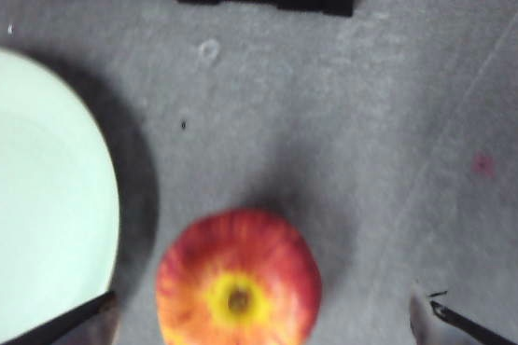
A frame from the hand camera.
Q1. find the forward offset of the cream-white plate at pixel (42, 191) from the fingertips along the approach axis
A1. 12.0 centimeters

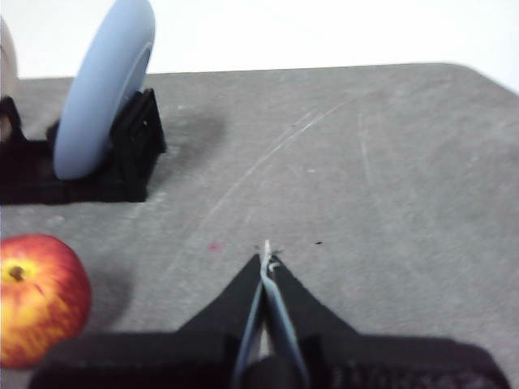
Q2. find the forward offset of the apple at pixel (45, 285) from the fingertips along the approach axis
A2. 5.7 centimeters

